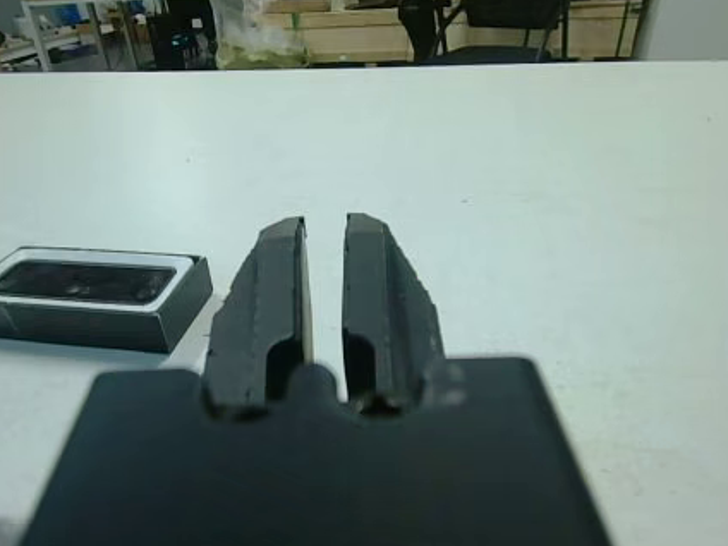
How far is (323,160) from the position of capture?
412 mm

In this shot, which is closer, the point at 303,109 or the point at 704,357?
the point at 704,357

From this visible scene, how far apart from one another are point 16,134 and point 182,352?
0.453 meters

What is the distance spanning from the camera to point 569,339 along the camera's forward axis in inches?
8.79

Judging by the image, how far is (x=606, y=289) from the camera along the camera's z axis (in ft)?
0.828

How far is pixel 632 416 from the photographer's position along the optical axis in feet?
0.618

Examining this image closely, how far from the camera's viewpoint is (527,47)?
2.260 m

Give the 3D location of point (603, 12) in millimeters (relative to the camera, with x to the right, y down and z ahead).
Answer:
(1189, -1296, 2566)

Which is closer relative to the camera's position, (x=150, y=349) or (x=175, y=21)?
(x=150, y=349)

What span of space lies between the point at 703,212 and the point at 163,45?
13.302ft

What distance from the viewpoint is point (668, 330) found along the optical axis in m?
0.226

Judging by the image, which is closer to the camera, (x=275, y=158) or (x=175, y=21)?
(x=275, y=158)

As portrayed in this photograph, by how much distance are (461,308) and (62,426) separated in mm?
173

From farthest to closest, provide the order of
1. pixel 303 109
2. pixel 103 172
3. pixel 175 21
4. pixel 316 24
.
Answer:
1. pixel 175 21
2. pixel 316 24
3. pixel 303 109
4. pixel 103 172

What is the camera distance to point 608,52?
104.31 inches

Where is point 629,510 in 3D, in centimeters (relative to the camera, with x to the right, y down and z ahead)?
(7.8, 7.0, 15.9)

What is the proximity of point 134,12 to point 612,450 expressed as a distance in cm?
449.3

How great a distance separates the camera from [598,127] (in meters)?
0.448

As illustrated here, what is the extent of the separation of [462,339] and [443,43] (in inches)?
91.56

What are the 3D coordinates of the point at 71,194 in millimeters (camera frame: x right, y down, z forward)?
(-226, -60, 376)

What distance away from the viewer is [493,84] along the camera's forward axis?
58.8cm

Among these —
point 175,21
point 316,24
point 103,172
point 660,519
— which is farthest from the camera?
point 175,21

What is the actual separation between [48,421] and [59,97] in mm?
620
